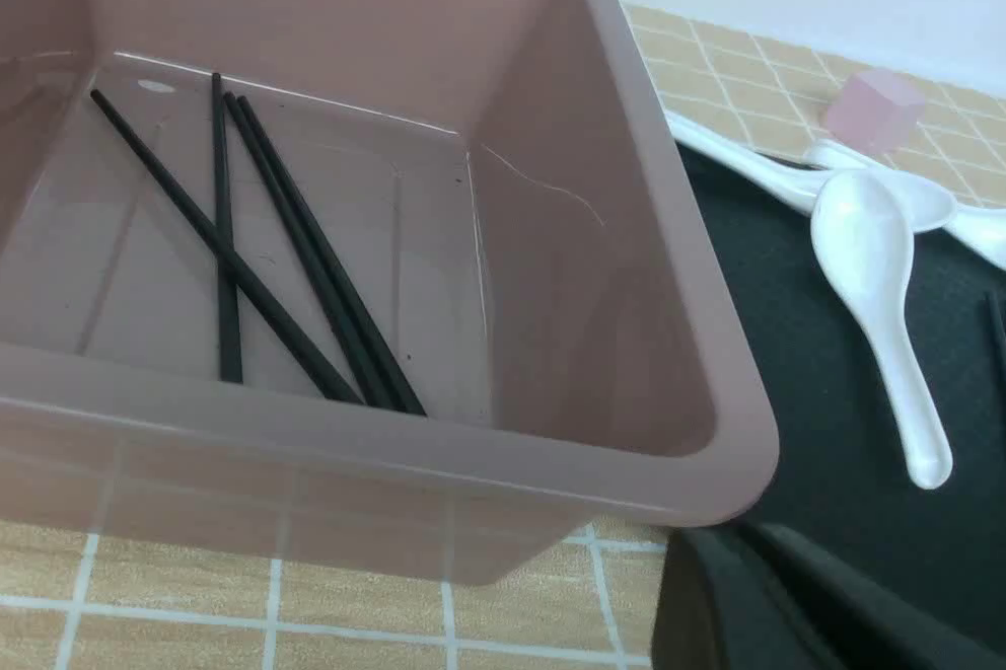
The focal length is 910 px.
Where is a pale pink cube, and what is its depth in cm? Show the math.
Pixel: (873, 107)
Endpoints: (841, 90), (908, 135)
Size in pixels = √((908 - 841)² + (135 - 90)²) = 81 px
Actual size ≈ 4.7 cm
Depth = focal length × actual size / size in pixels = 910 × 4.7 / 81 = 52.8 cm
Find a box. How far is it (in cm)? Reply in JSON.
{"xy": [606, 244], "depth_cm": 27.3}
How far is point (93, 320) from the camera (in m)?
0.288
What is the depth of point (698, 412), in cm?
20.8
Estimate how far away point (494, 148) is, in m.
0.387
